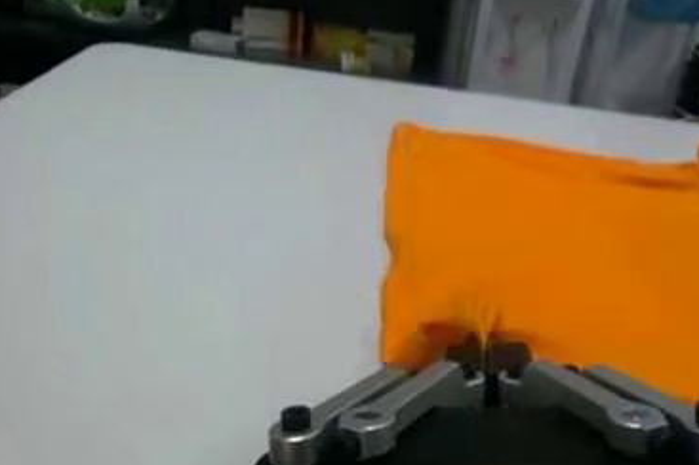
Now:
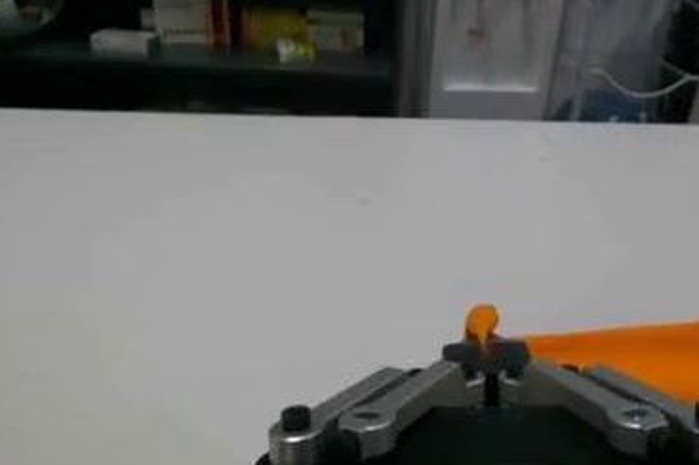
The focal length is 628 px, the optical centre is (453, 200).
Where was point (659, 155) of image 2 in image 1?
[586, 124]
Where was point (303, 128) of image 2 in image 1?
[360, 84]
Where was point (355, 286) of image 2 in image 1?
[380, 152]
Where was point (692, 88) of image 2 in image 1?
hidden
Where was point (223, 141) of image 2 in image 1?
[312, 84]
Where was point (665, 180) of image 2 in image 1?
[582, 135]
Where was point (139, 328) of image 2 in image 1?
[271, 150]
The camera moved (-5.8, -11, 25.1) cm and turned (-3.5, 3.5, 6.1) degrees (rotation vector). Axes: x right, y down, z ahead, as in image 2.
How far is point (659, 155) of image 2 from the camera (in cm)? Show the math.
Match in image 1: (586, 124)
Lens distortion: small
Without the rotation = (586, 124) rotated by (3.5, -3.5, -6.1) degrees = (537, 74)
Parallax in x = 537 - 659 = -122 px
Pixels from centre = 537 - 453 = 84 px
Depth = (focal length · move right - pixels from centre · move ahead) / parallax = (628 · (-5.8) - 84 · 25.1) / (-122) = (-3642.4 - 2108.4) / (-122) = -5750.8 / (-122) = 47.1 cm
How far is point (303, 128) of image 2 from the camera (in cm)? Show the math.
Match in image 1: (360, 84)
Lens distortion: small
Without the rotation = (360, 84) rotated by (3.5, -3.5, -6.1) degrees = (305, 55)
Parallax in y = 55 - 128 = -73 px
Pixels from centre = 55 - 200 = -145 px
Depth = (focal length · move down - pixels from centre · move ahead) / parallax = (628 · (-11) - (-145) · 25.1) / (-73) = (-6908 - (-3639.5)) / (-73) = -3268.5 / (-73) = 44.8 cm
